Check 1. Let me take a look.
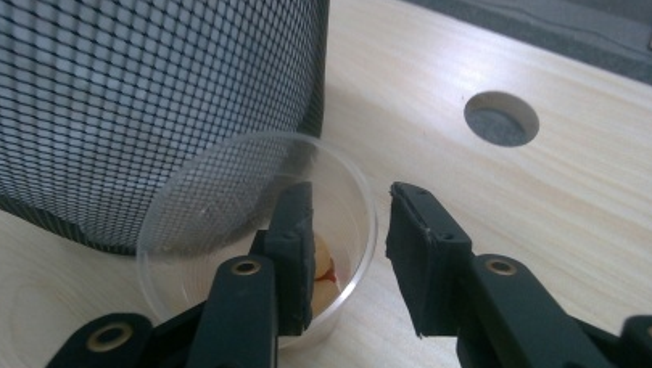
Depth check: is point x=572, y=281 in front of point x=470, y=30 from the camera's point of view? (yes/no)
yes
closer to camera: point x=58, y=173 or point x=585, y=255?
The nearer one is point x=58, y=173.
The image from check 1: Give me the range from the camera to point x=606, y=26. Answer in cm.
Maybe 122.3 centimetres.
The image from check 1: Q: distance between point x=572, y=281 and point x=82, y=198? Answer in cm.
I'd say 23.3 centimetres.
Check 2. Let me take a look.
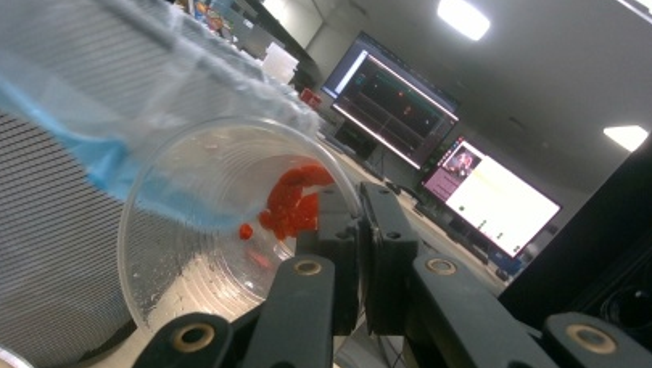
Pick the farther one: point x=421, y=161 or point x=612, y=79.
Point x=612, y=79 is more distant.
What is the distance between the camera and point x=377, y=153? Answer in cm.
It's 189.6 centimetres away.
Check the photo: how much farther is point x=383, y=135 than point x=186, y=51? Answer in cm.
Close to 162.7 centimetres.
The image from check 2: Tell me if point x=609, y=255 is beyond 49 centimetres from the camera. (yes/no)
yes
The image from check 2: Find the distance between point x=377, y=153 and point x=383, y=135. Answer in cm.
roughly 13.6 centimetres
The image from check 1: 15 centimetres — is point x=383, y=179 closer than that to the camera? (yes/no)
no
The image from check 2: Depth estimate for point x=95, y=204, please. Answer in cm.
That's 19.8 centimetres.
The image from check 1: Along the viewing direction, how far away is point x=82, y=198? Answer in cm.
About 12.2 centimetres.
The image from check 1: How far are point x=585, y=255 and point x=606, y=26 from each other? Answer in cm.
144.1 centimetres or so.
